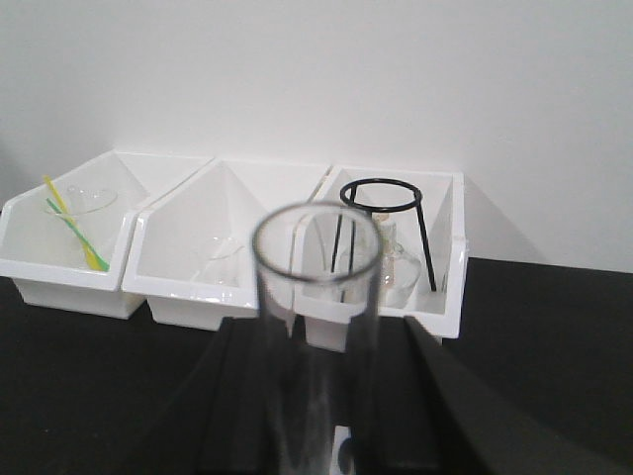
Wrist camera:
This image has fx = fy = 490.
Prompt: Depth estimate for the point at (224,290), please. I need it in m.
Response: About 0.449 metres from the camera.

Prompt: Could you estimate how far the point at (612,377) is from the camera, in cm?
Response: Estimated at 42.9 centimetres.

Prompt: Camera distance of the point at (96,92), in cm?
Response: Somewhere near 65.2 centimetres.

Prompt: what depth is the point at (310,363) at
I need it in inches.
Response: 3.8 inches.

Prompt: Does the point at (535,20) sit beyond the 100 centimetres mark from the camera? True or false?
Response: false

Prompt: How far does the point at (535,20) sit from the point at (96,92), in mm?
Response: approx 533 millimetres

